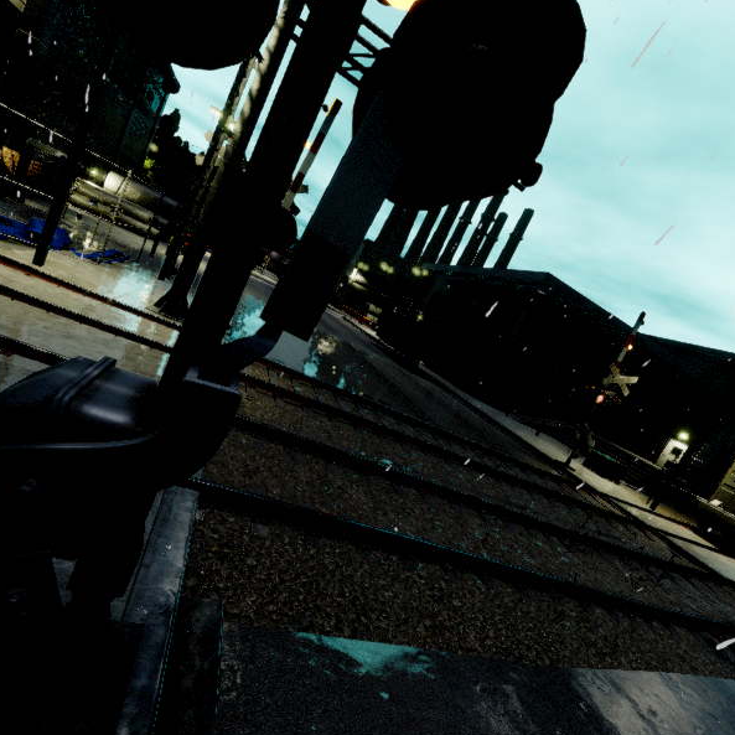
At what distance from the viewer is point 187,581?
325 cm

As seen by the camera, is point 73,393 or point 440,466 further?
point 440,466

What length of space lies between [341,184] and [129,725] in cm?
291

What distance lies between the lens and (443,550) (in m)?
5.25

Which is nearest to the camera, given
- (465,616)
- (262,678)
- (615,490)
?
(262,678)

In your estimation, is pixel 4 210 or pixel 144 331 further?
pixel 4 210

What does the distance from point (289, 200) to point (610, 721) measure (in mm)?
12822

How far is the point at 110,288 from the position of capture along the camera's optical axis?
10541mm

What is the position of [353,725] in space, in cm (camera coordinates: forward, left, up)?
(286, 10, -263)

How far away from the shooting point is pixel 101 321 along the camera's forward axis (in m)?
7.25

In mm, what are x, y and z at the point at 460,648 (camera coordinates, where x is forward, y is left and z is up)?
(4104, -970, -2942)

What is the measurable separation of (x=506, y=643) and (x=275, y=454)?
12.6 feet

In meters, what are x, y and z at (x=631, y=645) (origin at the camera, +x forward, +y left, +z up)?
(5.82, -3.89, -4.09)

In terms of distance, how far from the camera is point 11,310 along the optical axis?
6266 millimetres

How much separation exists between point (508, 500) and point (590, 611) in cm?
406

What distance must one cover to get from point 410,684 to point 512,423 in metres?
24.4

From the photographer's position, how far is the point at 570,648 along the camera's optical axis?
16.5 feet

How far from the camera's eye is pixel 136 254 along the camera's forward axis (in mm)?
18898

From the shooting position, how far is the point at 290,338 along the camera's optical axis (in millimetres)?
18206

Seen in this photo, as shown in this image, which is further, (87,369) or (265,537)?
(265,537)

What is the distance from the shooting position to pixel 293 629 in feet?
11.0

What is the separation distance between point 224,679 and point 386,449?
258 inches

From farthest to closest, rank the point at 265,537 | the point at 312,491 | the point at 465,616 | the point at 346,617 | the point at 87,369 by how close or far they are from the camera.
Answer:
the point at 312,491
the point at 465,616
the point at 265,537
the point at 346,617
the point at 87,369
